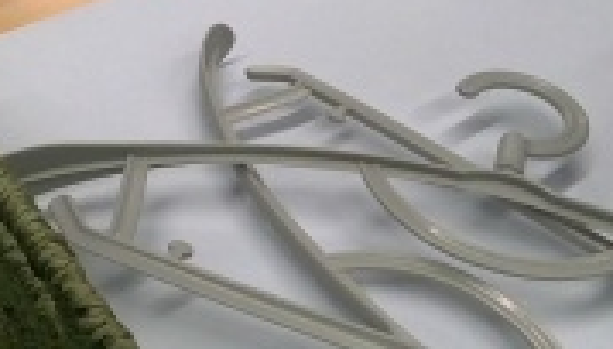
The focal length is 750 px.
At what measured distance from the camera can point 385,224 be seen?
0.339 meters

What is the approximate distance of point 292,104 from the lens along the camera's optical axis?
15.25 inches

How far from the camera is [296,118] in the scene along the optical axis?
15.41 inches

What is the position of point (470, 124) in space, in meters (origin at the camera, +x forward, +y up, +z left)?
(0.396, 0.026, -0.083)

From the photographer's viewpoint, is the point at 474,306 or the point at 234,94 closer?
the point at 474,306

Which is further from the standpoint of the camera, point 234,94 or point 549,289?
point 234,94

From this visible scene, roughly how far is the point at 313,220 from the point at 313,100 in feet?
0.296

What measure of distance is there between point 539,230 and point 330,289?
0.102 meters

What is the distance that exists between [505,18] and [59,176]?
29.8 cm

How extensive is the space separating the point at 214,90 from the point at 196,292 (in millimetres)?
133

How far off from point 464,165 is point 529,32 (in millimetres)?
151

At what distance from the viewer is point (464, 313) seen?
0.997 ft

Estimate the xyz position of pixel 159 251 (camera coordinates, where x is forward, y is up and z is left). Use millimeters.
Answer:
(317, -33, 64)

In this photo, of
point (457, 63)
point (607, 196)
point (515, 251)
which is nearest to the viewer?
point (515, 251)

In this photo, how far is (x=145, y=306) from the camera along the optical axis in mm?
295

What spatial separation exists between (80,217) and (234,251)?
0.220 ft

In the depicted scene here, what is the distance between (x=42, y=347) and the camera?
24.7cm

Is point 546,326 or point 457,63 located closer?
point 546,326

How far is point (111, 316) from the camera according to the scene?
0.146 meters

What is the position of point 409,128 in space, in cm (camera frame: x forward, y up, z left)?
(39.1, 2.4, -5.1)

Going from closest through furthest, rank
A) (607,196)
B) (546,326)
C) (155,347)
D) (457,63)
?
(155,347), (546,326), (607,196), (457,63)

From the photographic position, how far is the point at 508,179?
0.329 m

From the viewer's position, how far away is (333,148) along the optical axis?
0.376 m
